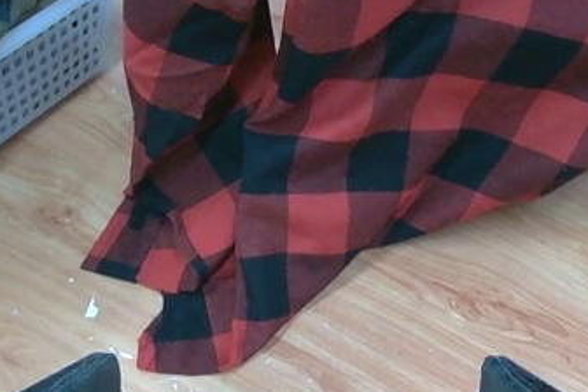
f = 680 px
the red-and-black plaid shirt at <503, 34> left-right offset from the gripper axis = Right: 10.7 cm.
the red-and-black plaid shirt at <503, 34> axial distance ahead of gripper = 27.5 cm.
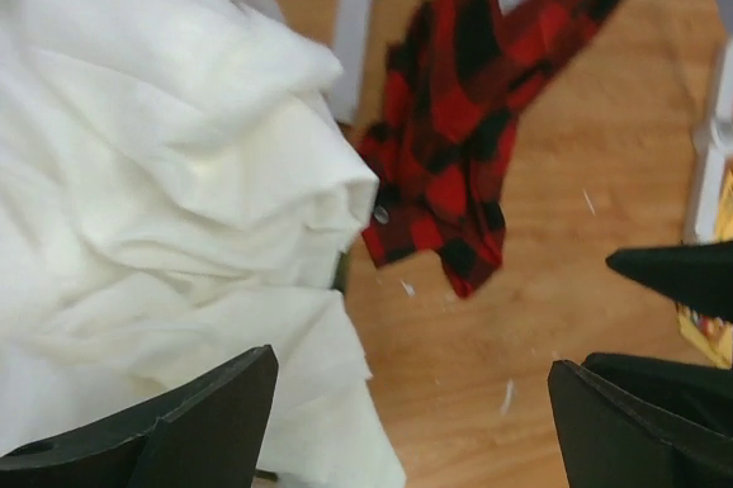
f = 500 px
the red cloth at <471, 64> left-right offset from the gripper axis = Right: 3.1 cm.
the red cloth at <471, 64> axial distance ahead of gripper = 21.9 cm.
